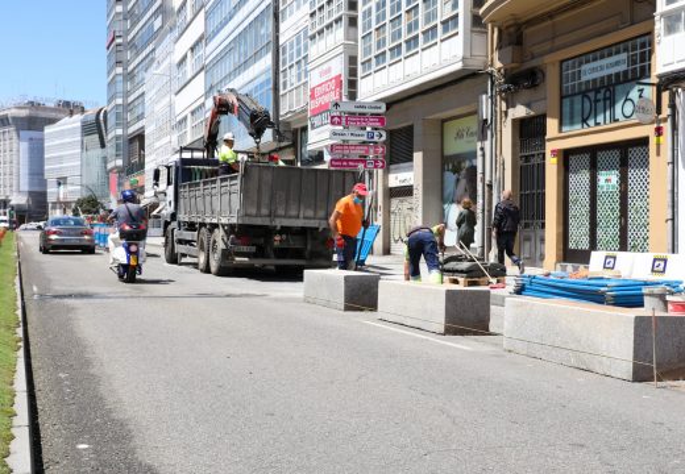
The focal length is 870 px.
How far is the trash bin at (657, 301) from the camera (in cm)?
816.4
